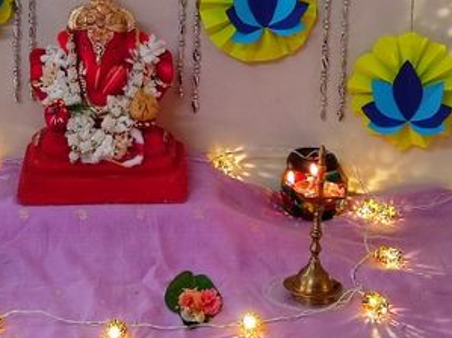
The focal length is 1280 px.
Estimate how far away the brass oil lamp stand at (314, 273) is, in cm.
177.8
